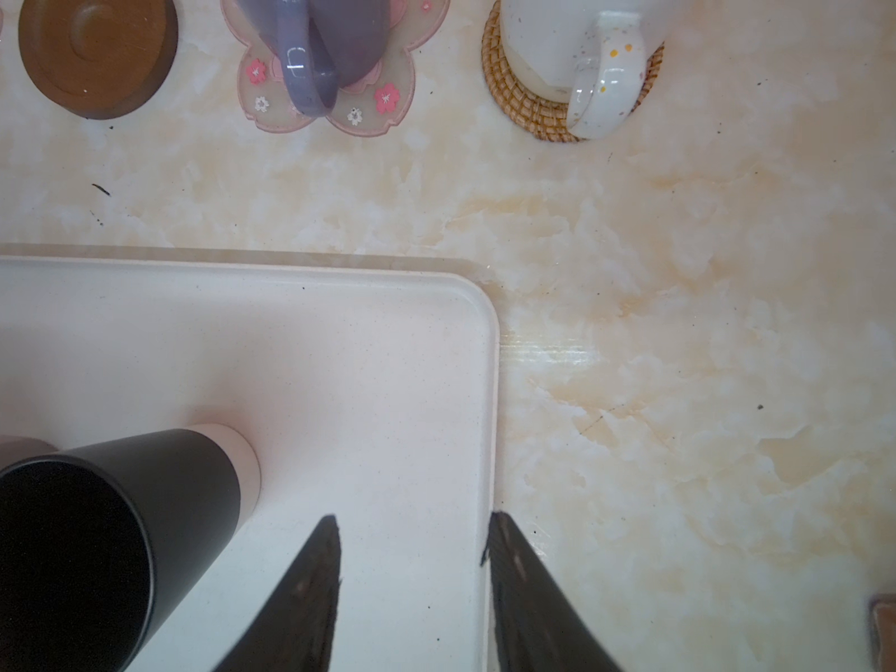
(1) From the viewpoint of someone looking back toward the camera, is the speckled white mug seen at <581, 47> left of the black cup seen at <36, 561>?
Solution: yes
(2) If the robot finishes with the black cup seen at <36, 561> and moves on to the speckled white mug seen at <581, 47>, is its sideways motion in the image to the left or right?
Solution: right
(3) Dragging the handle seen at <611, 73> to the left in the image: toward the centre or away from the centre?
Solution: toward the centre
